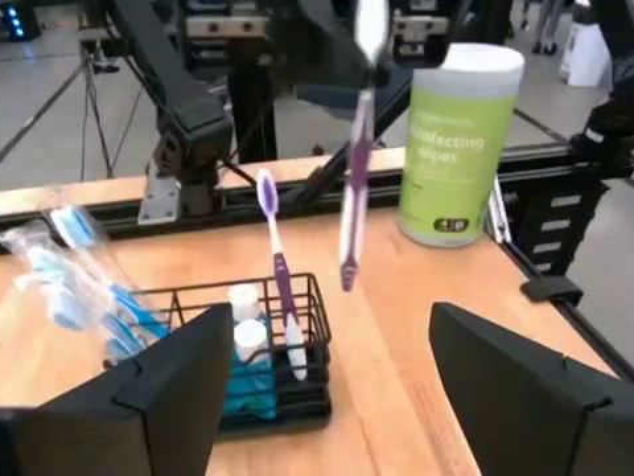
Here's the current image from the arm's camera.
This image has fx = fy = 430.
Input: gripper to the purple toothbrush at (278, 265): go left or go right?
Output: left
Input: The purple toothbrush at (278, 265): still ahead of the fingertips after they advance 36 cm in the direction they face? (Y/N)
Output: N
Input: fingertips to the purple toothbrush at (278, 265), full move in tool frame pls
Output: left by 2.0 cm, then down by 7.3 cm, then forward by 20.6 cm
